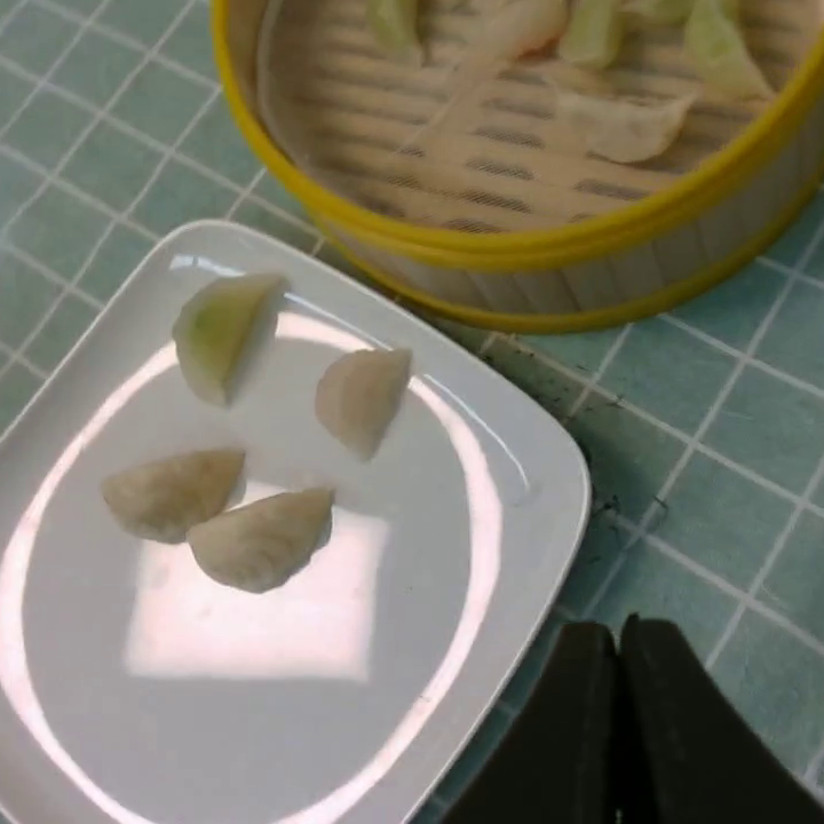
would the whitish dumpling at (165, 496) be more than 20 millimeters across
Answer yes or no.
Answer:
yes
how long is the whitish dumpling at (165, 496) actually, not in the image
(in mm) Number only.
Answer:
52
